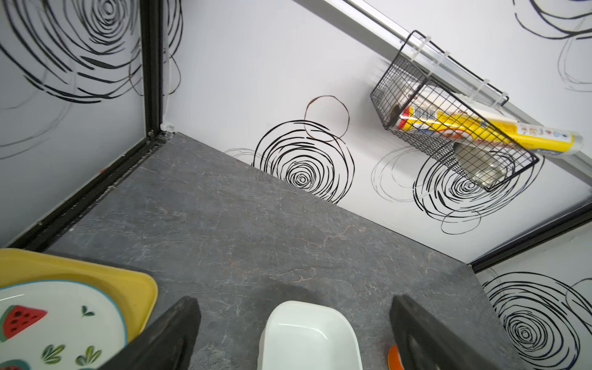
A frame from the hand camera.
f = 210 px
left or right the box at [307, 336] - right
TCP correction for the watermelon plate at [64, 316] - 29.2 cm to the left and 16.8 cm down
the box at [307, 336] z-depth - 37.5 cm
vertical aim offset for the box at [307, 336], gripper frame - 30.8 cm down
